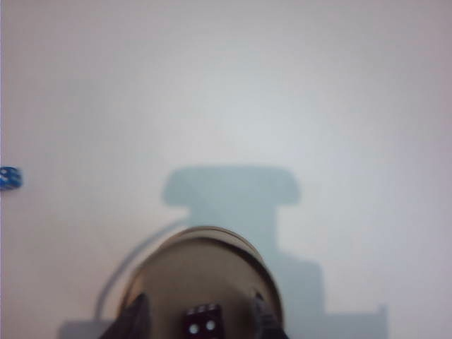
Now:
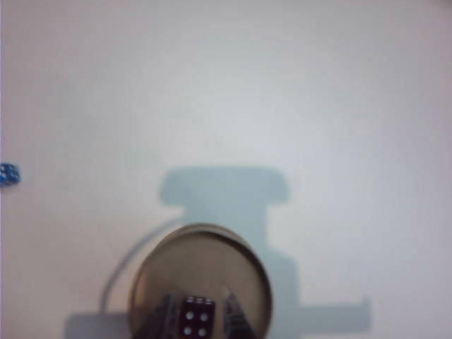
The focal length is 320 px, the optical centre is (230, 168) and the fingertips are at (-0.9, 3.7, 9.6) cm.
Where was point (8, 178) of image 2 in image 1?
[9, 182]
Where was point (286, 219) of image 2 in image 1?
[297, 223]
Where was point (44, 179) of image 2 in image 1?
[46, 182]
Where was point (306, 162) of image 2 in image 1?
[318, 162]
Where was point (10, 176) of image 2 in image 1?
[12, 179]
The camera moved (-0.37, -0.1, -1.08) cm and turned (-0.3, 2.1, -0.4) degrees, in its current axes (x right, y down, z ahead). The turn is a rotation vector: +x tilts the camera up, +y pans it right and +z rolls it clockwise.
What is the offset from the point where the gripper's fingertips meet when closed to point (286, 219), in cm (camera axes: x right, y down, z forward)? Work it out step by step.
Same point in image 1: (297, 223)
Lens distortion: small
Corrected for the turn = (297, 223) rotated by (0.3, -2.1, 0.4) degrees = (284, 221)
Shift in x = 284 - 286 = -2 px, too small to triangulate
Depth by eye ≈ 22.3 cm
Right of the camera = (x - centre x) · depth / focal length = (286 - 230) · 22.3 / 320 = 3.9 cm
Down from the camera = (y - centre y) · depth / focal length = (219 - 168) · 22.3 / 320 = 3.6 cm
From the fingertips = (right, down, depth) - fingertips = (3.9, 3.6, 22.3) - (-0.9, 3.7, 9.6) = (4.8, -0.1, 12.7) cm
Would closing now pinch that exact spot? no
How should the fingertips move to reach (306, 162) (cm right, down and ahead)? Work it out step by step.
Same point in image 1: (318, 162)
Lens distortion: small
Corrected for the turn = (318, 162) rotated by (0.3, -2.1, 0.4) degrees = (306, 161)
Shift in y = 161 - 162 = -1 px, too small to triangulate
Depth by eye ≈ 23.4 cm
Right of the camera = (x - centre x) · depth / focal length = (306 - 230) · 23.4 / 320 = 5.6 cm
Down from the camera = (y - centre y) · depth / focal length = (162 - 168) · 23.4 / 320 = -0.4 cm
From the fingertips = (right, down, depth) - fingertips = (5.6, -0.4, 23.4) - (-0.9, 3.7, 9.6) = (6.5, -4.1, 13.8) cm
Would closing now pinch that exact spot? no
